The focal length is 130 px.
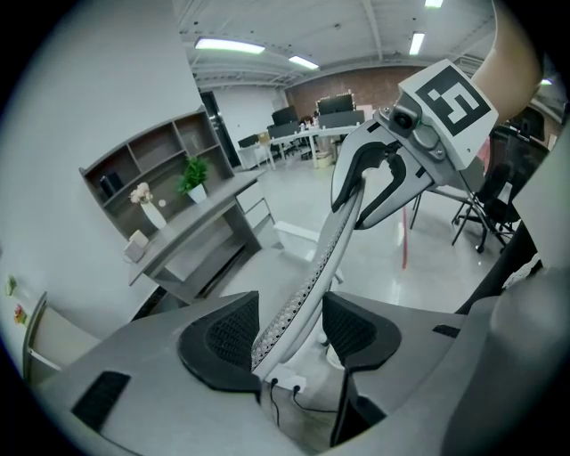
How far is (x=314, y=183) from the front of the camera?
7.460 feet

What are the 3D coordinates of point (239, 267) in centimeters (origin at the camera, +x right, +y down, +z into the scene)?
(-47.8, 40.0, 124.7)

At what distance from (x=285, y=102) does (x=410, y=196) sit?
6.779 m

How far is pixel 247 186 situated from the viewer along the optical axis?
0.838 meters

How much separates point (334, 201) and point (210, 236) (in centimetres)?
117.2

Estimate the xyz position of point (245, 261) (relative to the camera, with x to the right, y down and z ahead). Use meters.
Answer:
(-0.424, 0.344, 1.285)

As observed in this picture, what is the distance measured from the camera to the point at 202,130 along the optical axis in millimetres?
821

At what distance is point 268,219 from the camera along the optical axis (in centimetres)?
109.1

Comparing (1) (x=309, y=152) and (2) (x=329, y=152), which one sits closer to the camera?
(2) (x=329, y=152)

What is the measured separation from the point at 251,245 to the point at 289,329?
115.6cm

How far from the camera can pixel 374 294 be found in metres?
0.753

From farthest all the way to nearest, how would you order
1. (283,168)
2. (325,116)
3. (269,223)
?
(283,168)
(325,116)
(269,223)

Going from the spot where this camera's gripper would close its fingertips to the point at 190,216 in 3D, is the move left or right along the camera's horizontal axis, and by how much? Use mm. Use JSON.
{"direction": "left", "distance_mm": 560}

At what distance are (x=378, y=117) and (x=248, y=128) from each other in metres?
4.972

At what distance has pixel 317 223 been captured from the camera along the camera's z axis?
1.480m

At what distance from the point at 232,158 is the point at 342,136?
125.14 inches

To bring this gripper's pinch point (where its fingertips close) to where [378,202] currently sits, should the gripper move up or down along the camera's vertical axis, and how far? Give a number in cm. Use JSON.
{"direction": "up", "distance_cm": 7.9}

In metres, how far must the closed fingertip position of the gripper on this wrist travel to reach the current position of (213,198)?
0.854

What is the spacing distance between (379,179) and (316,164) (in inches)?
55.13

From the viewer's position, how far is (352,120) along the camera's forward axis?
1.771 metres

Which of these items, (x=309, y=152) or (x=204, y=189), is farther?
(x=309, y=152)

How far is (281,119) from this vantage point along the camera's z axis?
250.4 centimetres

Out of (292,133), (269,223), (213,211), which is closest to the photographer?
(213,211)

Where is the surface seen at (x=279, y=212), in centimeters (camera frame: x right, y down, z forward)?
(-11.9, -20.2, 184.4)

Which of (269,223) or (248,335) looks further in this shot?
(269,223)

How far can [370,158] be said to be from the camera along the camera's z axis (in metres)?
0.149

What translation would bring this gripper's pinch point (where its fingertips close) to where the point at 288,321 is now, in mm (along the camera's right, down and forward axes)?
(-8, 5, -37)
